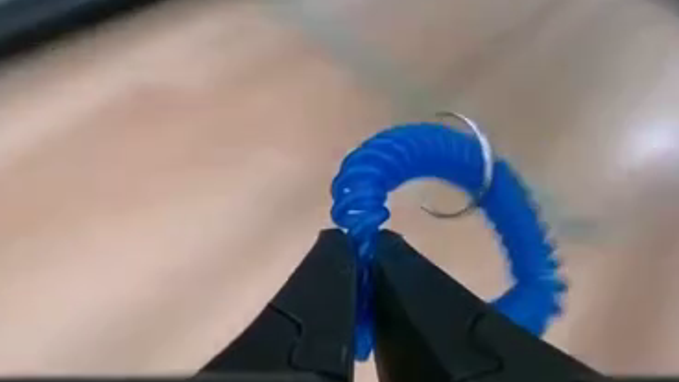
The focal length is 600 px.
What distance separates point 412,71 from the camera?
The camera sees point 412,71 at a depth of 31.5 cm.
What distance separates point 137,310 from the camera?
The camera sees point 137,310 at a depth of 19.8 cm.
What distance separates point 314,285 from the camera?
The camera sees point 314,285 at a depth of 8.3 cm.
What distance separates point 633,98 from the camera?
The camera sees point 633,98 at a depth of 36.6 cm.
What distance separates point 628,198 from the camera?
The camera sees point 628,198 at a depth of 31.2 cm.
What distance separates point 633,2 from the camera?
The camera sees point 633,2 at a depth of 43.9 cm.
